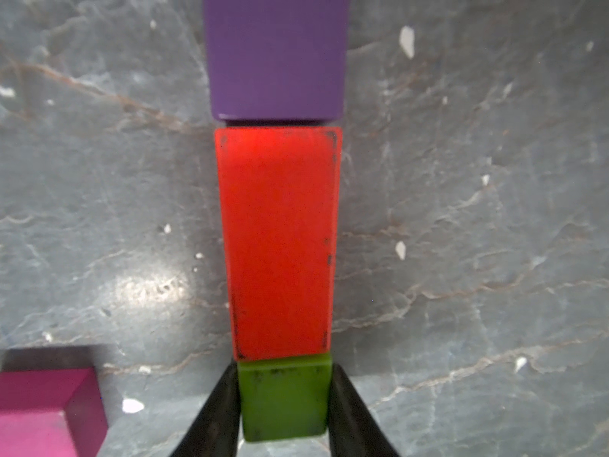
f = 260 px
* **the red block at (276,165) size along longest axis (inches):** 2.3
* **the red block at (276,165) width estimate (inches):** 1.1
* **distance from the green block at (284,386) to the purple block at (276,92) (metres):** 0.076
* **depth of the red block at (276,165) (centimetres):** 5.9
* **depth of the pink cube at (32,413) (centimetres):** 7.5
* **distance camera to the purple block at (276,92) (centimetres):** 5.5
